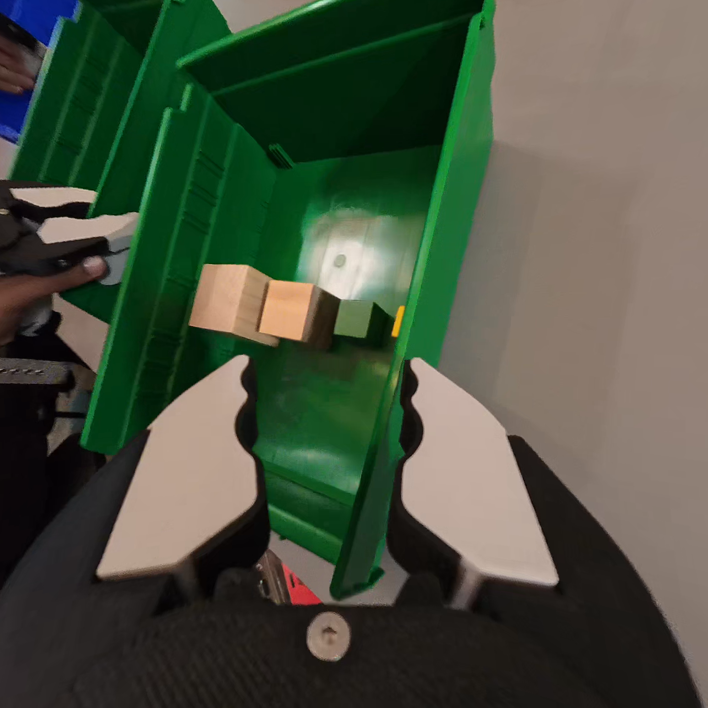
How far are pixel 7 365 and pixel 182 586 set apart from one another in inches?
13.13

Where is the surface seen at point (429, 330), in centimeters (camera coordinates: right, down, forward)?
(3.6, -1.1, 18.5)

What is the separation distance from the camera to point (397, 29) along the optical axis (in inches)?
8.14

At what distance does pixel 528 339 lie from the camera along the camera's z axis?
22.4cm

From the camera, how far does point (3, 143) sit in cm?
73.1

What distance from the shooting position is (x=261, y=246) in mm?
338

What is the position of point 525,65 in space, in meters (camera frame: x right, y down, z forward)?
(0.110, -0.185, 0.262)

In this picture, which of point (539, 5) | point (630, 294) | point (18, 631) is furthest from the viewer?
point (539, 5)

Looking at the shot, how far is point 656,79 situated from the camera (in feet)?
0.740

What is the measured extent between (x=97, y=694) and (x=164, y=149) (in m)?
0.299

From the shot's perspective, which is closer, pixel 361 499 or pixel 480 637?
pixel 480 637

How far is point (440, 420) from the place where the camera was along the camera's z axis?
0.098m

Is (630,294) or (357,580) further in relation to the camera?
(630,294)

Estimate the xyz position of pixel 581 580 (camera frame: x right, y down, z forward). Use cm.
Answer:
(3.8, 3.8, 6.1)

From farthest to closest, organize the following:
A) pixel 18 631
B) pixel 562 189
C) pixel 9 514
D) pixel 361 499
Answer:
1. pixel 9 514
2. pixel 562 189
3. pixel 361 499
4. pixel 18 631

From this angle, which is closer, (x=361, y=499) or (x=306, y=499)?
(x=361, y=499)

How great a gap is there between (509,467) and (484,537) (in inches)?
0.85

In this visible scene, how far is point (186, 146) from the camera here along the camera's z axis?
10.65 inches

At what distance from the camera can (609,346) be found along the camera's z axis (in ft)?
0.676

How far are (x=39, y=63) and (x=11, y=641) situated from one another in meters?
0.735

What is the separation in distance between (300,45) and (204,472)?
25.4cm

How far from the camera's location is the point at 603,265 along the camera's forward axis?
0.216 m

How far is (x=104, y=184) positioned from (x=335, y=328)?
0.732 ft
